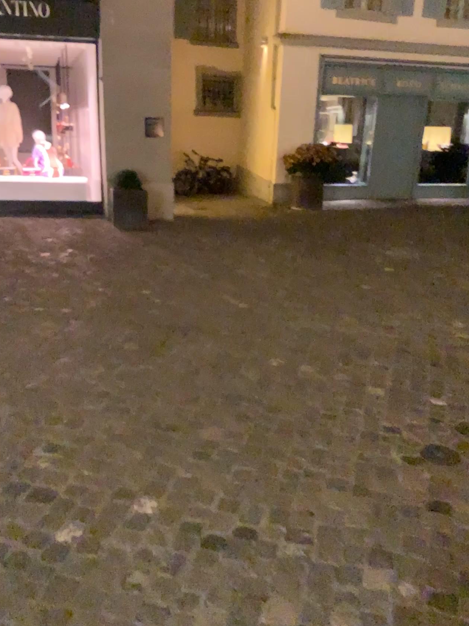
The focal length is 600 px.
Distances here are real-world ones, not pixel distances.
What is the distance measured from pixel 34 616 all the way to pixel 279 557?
0.80 meters

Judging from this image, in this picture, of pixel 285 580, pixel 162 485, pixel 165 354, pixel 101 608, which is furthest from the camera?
pixel 165 354

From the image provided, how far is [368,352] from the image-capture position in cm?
391

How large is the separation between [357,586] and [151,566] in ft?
2.22

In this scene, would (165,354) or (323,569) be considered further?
(165,354)

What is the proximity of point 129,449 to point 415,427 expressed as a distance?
1.39 m

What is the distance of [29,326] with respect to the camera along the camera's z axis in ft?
13.8

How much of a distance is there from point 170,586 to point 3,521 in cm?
70

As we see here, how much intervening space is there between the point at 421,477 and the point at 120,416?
4.70 ft

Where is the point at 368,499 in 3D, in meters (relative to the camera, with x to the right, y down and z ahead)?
(0.53, 0.74, 2.35)

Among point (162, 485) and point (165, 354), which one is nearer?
point (162, 485)

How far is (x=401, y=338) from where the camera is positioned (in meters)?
4.18

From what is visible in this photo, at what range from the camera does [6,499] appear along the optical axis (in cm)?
227

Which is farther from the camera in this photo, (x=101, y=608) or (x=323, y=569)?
(x=323, y=569)

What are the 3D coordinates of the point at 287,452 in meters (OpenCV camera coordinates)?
(0.24, 0.63, 2.68)

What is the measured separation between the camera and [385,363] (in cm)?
373

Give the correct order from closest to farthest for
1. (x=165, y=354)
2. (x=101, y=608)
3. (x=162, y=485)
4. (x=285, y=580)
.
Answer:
(x=101, y=608) → (x=285, y=580) → (x=162, y=485) → (x=165, y=354)

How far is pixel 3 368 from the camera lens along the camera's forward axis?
3462 millimetres

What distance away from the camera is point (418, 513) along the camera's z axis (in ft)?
7.46

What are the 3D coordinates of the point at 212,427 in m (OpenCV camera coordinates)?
(-0.11, 0.55, 2.89)

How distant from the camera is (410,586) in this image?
1.92 metres

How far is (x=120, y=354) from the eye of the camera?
374cm

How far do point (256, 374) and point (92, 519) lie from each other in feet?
5.05
